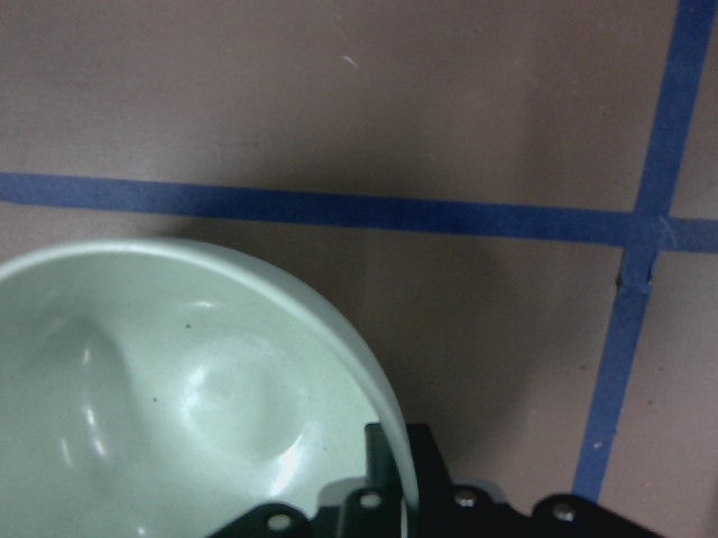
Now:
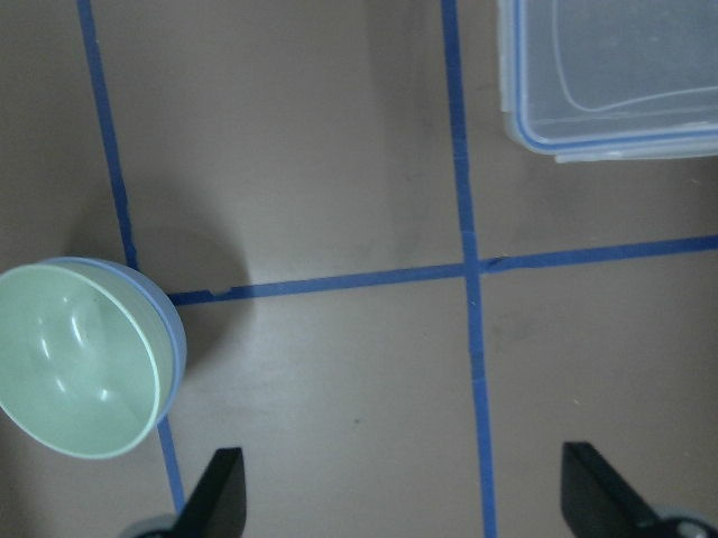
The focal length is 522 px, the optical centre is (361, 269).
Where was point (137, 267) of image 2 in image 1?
out of view
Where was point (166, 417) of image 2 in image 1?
out of view
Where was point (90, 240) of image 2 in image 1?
out of view
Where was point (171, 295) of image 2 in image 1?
out of view
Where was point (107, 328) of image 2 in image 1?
out of view
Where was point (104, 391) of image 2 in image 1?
out of view
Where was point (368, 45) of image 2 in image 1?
out of view
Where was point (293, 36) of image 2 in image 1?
out of view
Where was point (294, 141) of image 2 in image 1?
out of view
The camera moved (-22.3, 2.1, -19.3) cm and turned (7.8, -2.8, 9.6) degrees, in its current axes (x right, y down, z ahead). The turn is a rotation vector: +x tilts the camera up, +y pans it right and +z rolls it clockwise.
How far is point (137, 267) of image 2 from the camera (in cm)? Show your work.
Match in image 1: out of view, so can't triangulate
Estimated depth ≈ 39.1 cm
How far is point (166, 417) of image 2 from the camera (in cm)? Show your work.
Match in image 1: out of view, so can't triangulate
Estimated depth ≈ 41.2 cm
